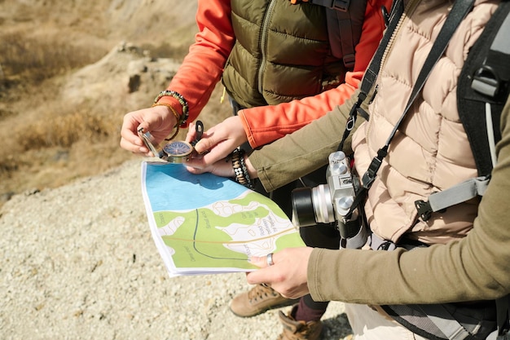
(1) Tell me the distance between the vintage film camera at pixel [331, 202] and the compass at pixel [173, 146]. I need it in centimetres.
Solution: 24.7
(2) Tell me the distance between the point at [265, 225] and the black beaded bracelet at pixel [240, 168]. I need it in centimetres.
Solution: 10.8
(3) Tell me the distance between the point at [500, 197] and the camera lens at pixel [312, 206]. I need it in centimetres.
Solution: 27.8
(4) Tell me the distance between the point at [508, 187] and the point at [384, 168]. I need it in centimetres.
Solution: 17.7
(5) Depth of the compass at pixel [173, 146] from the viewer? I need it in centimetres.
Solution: 97.1
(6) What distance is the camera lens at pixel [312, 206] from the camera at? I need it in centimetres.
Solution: 88.8
